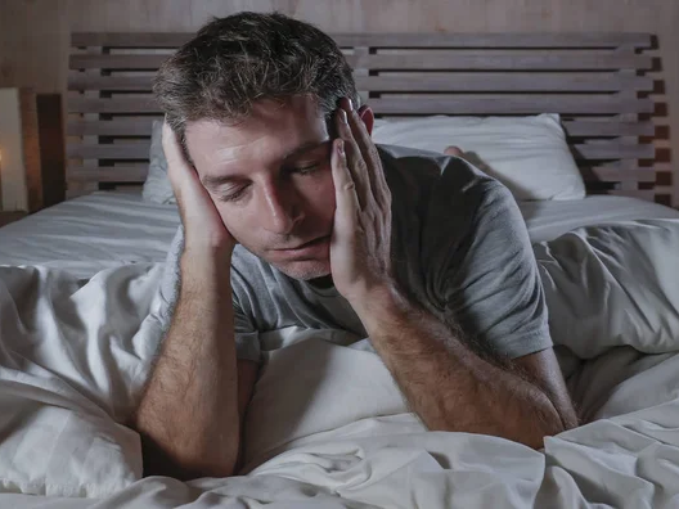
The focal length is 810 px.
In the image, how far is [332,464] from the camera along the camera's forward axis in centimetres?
88

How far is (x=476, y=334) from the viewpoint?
112 cm

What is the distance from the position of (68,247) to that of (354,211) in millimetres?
1352

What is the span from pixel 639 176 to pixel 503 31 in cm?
83

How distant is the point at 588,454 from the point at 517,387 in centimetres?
19

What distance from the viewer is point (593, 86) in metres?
3.32

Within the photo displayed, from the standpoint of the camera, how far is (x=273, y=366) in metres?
1.17

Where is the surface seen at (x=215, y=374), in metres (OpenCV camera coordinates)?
(-0.16, 0.16, 1.08)

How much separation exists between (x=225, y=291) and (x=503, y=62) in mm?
2476

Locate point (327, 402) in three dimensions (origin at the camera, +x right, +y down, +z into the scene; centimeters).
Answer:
(-2, 19, 106)

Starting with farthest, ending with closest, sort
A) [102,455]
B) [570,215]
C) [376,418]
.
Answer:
[570,215], [376,418], [102,455]

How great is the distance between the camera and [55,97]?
11.7 ft

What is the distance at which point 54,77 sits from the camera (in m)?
3.53

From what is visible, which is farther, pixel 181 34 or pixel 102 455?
pixel 181 34

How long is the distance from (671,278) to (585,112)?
2.13 meters

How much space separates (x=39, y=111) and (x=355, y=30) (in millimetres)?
1411

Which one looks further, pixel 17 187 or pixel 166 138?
pixel 17 187

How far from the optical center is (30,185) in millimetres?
3425

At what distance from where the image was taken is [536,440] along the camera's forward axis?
3.23 feet

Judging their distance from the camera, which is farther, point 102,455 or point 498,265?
point 498,265

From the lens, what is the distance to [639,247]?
1.39m

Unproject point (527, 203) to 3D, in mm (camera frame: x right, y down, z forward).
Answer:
(668, -180, 2872)

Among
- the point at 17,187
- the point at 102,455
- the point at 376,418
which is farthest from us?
the point at 17,187
